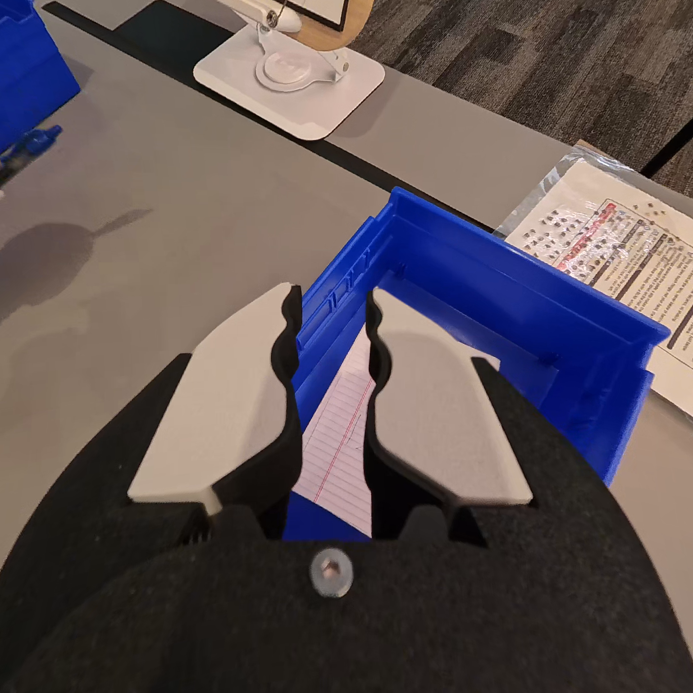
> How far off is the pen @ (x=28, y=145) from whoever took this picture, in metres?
0.252
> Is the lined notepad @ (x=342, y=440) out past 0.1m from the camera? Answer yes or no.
yes
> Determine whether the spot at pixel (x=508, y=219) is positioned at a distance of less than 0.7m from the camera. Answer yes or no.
yes
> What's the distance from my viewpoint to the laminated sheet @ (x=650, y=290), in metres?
0.364
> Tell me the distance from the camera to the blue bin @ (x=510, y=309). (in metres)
0.312
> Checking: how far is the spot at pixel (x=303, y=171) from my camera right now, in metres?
0.412
